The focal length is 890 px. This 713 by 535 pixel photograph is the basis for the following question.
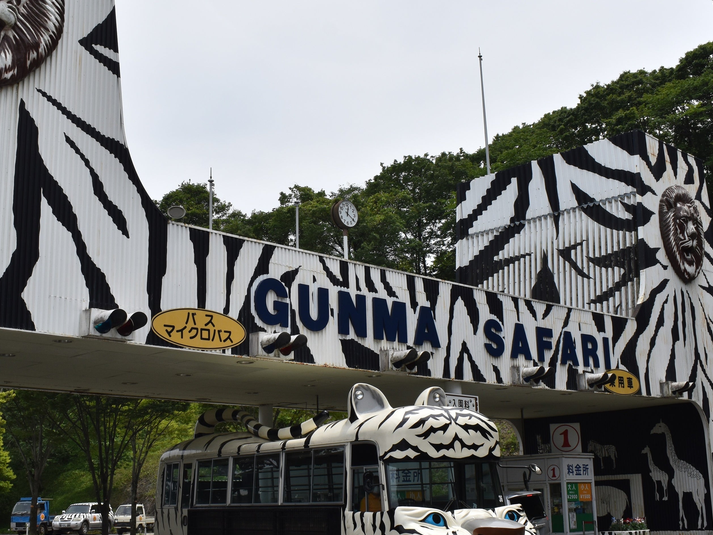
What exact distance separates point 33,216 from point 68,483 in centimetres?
4803

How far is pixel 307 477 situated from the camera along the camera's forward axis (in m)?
13.6

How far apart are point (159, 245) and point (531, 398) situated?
1315 centimetres

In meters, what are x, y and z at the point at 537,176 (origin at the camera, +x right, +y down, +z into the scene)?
(5.91, -2.99, 29.77)

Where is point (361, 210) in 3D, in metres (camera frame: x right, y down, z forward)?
(0.26, -3.40, 53.83)

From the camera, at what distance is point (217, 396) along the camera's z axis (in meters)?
21.5

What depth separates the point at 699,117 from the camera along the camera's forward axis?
53141 mm

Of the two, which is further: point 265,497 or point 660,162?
point 660,162

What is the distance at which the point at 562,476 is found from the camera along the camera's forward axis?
23.9m

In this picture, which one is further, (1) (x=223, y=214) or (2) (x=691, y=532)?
(1) (x=223, y=214)

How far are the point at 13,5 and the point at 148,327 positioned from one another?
5.34m

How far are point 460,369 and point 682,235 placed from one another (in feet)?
38.1

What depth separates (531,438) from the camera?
30.3 meters

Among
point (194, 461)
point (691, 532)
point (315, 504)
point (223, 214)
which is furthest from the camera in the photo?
point (223, 214)

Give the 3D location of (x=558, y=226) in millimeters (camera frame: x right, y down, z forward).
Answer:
(6381, -1272, 28781)

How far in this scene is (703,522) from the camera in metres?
26.3

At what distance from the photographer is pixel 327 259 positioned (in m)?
17.6

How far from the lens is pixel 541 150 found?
55705 mm

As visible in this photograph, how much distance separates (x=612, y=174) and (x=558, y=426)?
26.2 feet

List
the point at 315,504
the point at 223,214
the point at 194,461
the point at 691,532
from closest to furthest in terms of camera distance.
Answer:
the point at 315,504 → the point at 194,461 → the point at 691,532 → the point at 223,214

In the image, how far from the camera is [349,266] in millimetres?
17885

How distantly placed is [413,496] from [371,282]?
6.70 meters
